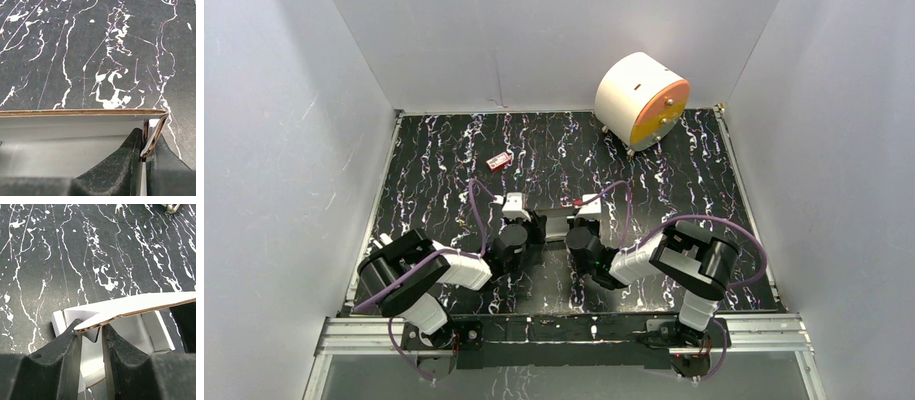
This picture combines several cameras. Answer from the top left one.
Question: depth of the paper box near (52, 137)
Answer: 21.4 centimetres

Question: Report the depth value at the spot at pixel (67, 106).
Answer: 24.1 centimetres

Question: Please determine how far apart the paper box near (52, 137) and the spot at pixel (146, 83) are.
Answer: 9.2 centimetres

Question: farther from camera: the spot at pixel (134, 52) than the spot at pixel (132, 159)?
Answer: yes

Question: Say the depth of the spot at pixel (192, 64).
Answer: 24.1 centimetres

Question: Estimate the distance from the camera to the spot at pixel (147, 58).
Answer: 25.4 centimetres

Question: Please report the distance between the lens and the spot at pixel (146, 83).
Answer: 23.9 centimetres

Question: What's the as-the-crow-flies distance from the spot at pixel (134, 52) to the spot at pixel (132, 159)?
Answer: 17.4 centimetres

